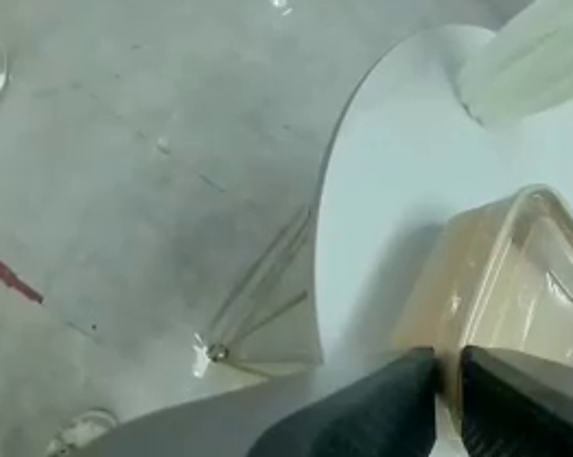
- From the camera, how far is the table seen at (383, 178)? Give it in centimetres. Number only.
= 17.1
- Can you estimate how far the surface at (302, 88) is from the table seen at (383, 178)? Give it in centimetres. Number only.
= 98.3
- I'd like the distance from the camera to the surface at (388, 265). Give it in centimetres. Number only.
= 16.5
- How far do you reckon the surface at (381, 280) is from the surface at (158, 42)? Give it in centimetres. Number only.
= 103.4
- Say which is nearer to the lens: the surface at (410, 250) or the surface at (302, 88).
= surface at (410, 250)
